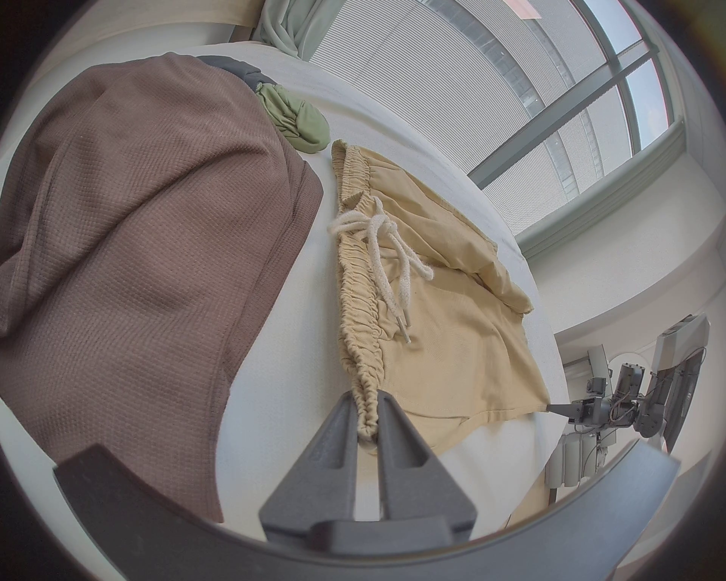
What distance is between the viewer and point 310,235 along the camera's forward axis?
161 mm

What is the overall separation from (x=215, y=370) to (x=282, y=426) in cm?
4.8

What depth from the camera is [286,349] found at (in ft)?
0.372

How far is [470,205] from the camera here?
23.10 inches

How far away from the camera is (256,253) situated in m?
0.117

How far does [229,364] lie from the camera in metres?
0.087

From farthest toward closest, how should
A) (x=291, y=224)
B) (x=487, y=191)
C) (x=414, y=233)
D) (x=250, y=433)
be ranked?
(x=487, y=191)
(x=414, y=233)
(x=291, y=224)
(x=250, y=433)

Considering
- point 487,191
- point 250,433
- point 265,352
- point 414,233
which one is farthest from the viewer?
point 487,191

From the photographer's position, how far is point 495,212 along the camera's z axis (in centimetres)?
106.5

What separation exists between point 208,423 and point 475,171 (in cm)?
167.7

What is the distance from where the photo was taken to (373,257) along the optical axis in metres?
0.124

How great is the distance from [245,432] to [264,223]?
0.426ft

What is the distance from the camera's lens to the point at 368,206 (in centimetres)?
14.7

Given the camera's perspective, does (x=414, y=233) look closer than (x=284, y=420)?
No

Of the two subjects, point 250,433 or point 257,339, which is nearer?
point 250,433

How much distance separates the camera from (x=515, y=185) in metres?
1.123

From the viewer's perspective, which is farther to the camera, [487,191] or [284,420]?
[487,191]

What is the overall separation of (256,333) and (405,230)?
0.146 meters

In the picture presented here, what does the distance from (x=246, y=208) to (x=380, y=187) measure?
0.120m

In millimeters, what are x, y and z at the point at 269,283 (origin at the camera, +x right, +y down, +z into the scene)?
(-61, -5, 121)

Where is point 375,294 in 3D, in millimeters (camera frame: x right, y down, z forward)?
(7, 2, 117)

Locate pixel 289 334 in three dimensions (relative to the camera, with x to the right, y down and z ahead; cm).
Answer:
(-4.7, 2.8, 11.8)

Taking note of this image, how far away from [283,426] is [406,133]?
2.773 feet
